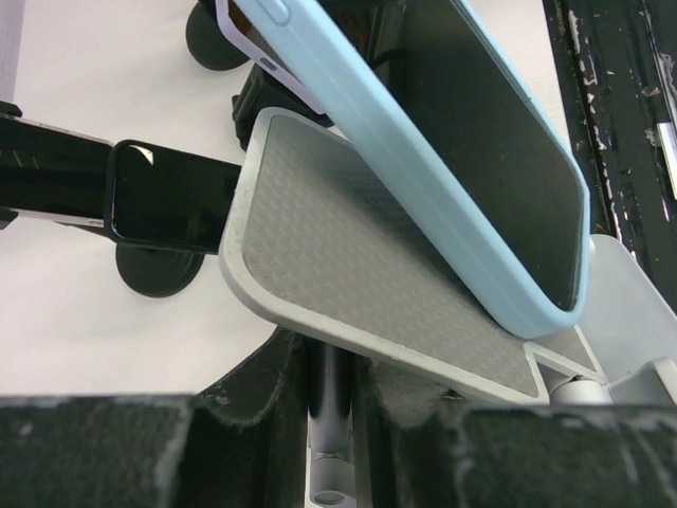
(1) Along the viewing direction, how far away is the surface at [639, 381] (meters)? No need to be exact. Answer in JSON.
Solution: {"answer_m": 0.10}
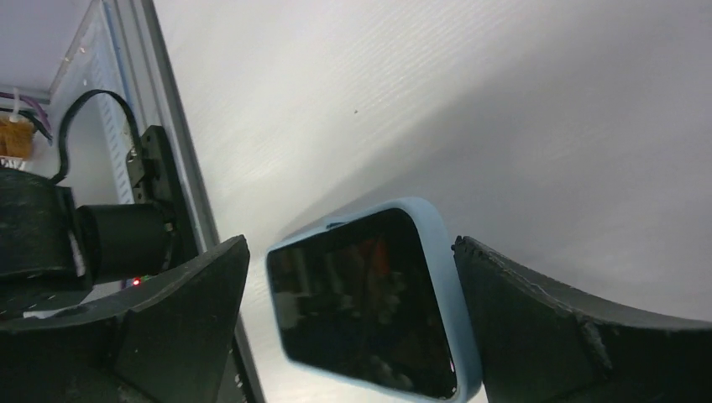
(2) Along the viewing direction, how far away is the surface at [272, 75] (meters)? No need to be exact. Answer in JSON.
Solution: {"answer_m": 0.24}
